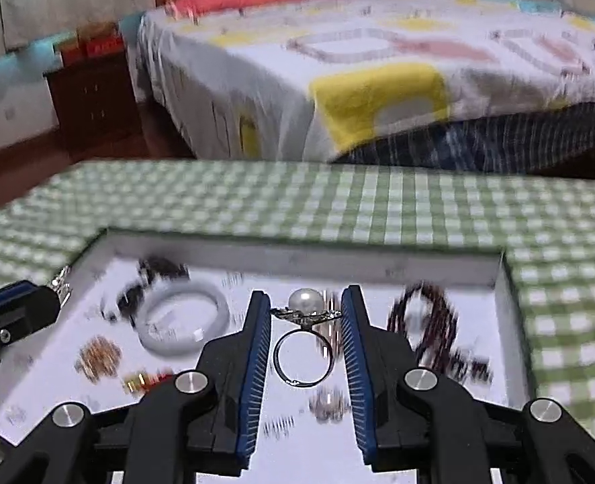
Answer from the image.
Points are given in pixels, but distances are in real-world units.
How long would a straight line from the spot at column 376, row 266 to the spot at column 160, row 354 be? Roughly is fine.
164 mm.
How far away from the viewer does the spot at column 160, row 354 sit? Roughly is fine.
265 mm.
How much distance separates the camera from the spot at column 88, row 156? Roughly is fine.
1886 mm.
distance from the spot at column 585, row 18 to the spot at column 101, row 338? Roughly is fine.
1777 mm.
